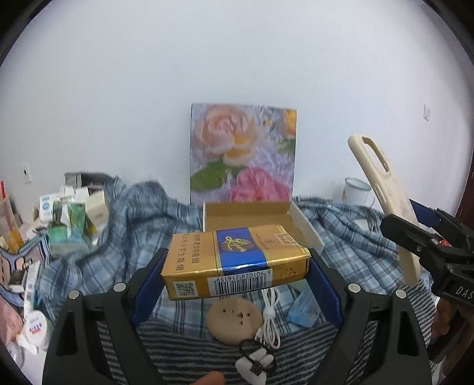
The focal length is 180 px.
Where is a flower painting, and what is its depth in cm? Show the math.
Location: (242, 147)
Endpoints: (190, 153), (294, 155)
Size in the image = √((294 - 190)² + (155 - 153)²) = 104 px
Real size ≈ 29.3 cm
Depth = focal length × real size / size in the image = 180 × 29.3 / 104 = 50.7 cm
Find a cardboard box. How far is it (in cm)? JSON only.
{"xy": [280, 230], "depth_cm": 12.8}
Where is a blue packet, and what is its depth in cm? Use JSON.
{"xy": [305, 310], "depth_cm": 21.7}
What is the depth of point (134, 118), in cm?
43.3
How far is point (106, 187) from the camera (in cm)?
43.2
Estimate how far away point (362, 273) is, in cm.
30.2
